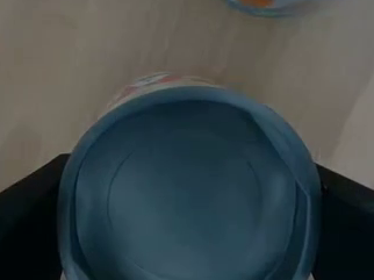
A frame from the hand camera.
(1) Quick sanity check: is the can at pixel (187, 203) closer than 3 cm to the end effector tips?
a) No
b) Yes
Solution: b) Yes
